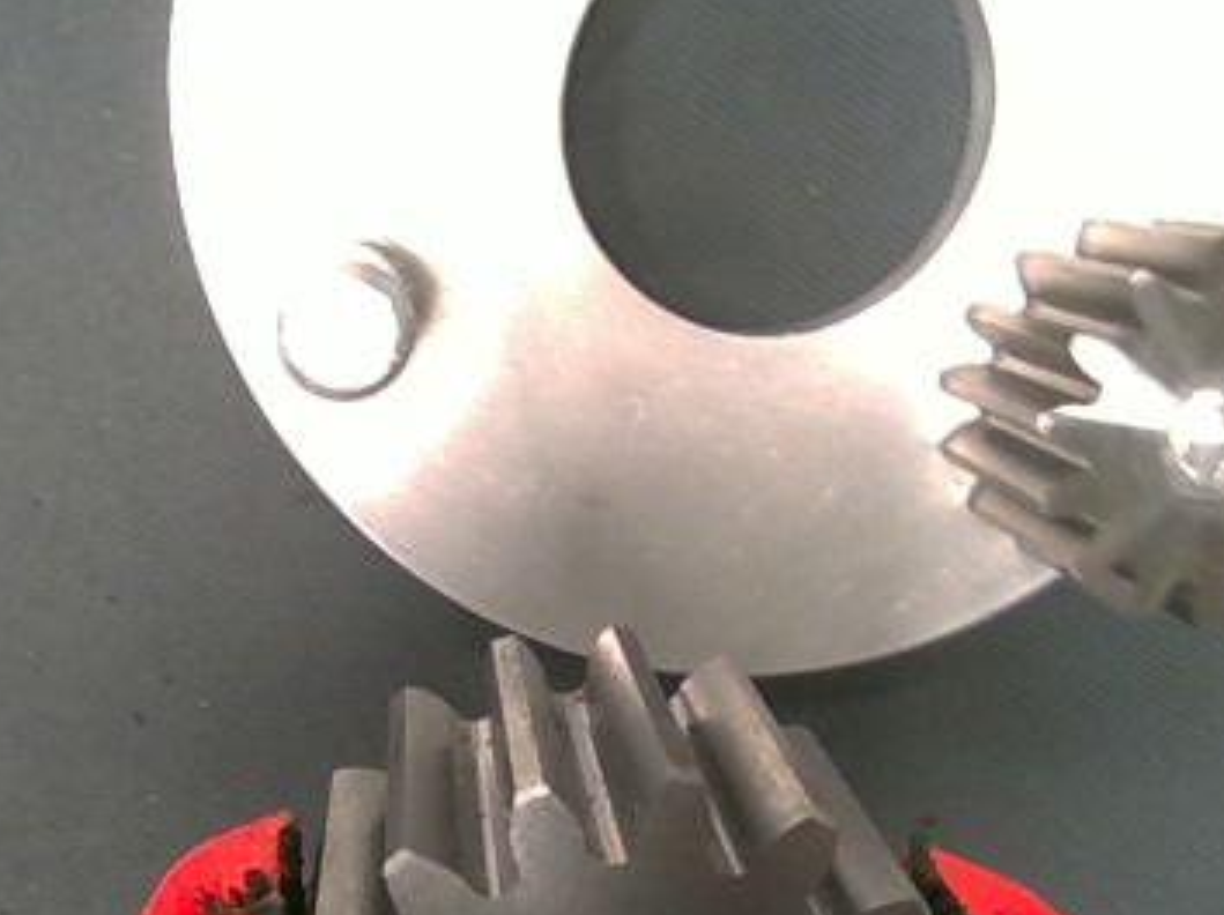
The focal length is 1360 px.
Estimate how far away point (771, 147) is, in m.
0.169
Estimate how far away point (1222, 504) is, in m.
0.148
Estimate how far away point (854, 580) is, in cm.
17.9
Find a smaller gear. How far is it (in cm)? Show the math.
Position in the image: (1187, 403)
Endpoints: (1167, 607), (1192, 226)
Size in pixels = √((1192 - 1167)² + (607 - 226)²) = 382 px
True size ≈ 4.2 cm
Depth = focal length × true size / size in pixels = 1360 × 4.2 / 382 = 15.0 cm
